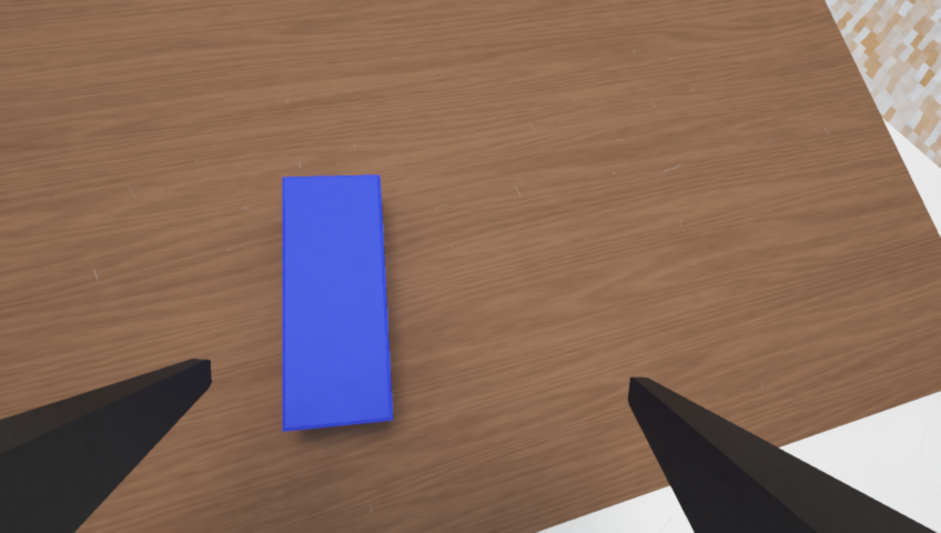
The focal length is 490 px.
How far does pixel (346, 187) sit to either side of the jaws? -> left by 3.8 centimeters
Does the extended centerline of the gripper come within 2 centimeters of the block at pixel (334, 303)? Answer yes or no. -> no
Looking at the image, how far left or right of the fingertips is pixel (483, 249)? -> right by 1.7 centimeters
